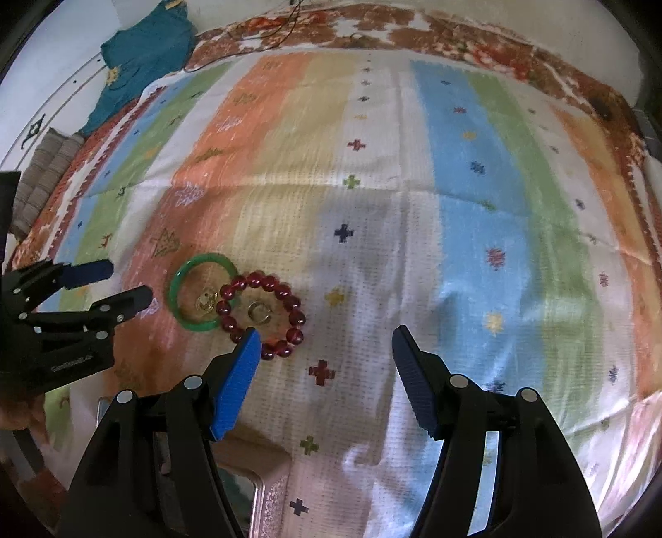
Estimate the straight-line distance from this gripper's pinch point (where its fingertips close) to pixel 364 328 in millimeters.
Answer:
62

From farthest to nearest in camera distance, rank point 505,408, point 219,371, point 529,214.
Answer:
point 529,214 > point 219,371 > point 505,408

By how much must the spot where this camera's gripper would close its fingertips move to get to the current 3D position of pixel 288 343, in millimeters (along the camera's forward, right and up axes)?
(56, -33, -18)

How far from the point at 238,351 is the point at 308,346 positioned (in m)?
0.096

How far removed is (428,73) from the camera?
1.108ft

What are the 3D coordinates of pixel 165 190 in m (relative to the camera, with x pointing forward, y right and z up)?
(0.264, -0.210, 0.103)

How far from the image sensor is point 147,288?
14.6cm

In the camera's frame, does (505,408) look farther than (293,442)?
No

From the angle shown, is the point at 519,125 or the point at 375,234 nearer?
the point at 375,234

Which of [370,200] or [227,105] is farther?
[227,105]

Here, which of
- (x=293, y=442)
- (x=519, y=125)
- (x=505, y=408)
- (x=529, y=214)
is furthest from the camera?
(x=519, y=125)

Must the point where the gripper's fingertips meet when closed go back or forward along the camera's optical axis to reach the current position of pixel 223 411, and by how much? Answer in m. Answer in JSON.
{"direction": "back", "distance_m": 0.061}

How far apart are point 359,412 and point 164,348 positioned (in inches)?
7.07

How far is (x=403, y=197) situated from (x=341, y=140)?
0.341 ft

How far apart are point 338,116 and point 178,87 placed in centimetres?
47.4

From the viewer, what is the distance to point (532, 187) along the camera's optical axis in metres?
0.225

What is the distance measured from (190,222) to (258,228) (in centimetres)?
8.6

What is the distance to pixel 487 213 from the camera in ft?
0.701

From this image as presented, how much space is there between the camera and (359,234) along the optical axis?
0.214 m

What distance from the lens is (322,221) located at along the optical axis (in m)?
0.223

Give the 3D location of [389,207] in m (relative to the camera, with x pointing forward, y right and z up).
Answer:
(0.221, 0.054, 0.058)

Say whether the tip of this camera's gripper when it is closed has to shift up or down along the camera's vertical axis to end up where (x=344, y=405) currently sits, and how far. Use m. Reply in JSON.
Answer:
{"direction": "down", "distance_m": 0.060}

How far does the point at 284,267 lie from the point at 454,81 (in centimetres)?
45.0

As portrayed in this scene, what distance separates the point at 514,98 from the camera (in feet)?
1.026

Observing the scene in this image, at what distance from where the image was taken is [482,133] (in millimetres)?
263

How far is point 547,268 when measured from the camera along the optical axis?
18.8cm

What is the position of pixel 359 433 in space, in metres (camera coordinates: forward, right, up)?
(0.152, 0.021, -0.115)
